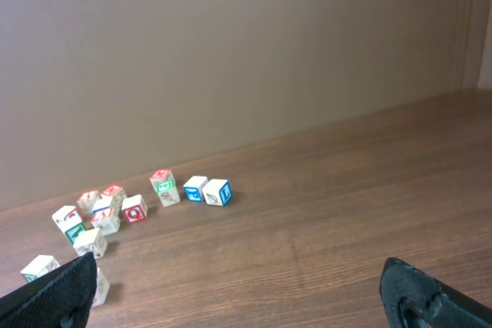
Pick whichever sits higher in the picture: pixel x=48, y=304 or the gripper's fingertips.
The gripper's fingertips
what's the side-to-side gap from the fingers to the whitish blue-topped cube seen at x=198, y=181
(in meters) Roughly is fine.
0.07 meters to the left
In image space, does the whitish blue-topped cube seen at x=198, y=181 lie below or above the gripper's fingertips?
Above
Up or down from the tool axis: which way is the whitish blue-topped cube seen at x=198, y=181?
Down
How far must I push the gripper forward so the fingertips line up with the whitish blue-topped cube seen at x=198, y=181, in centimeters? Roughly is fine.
Around 35 centimeters
